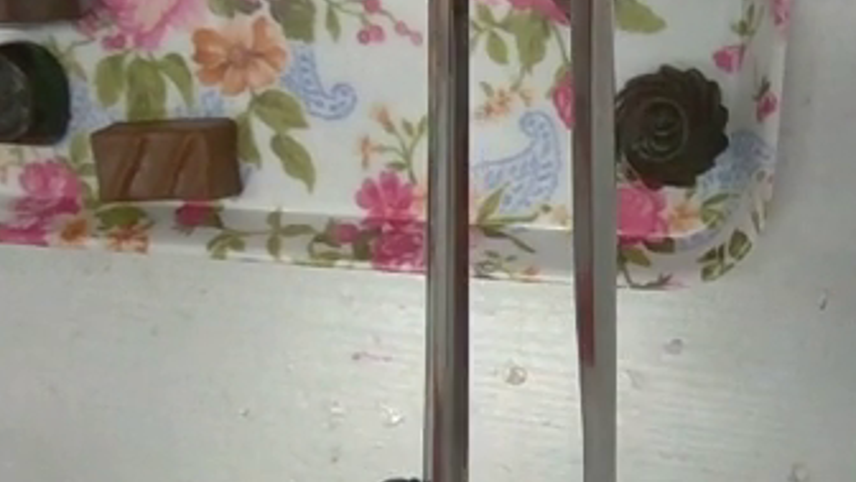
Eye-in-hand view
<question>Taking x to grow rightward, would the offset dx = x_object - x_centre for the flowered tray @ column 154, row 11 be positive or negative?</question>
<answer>Negative.</answer>
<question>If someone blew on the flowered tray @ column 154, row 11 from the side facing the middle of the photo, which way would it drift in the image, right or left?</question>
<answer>Left.</answer>
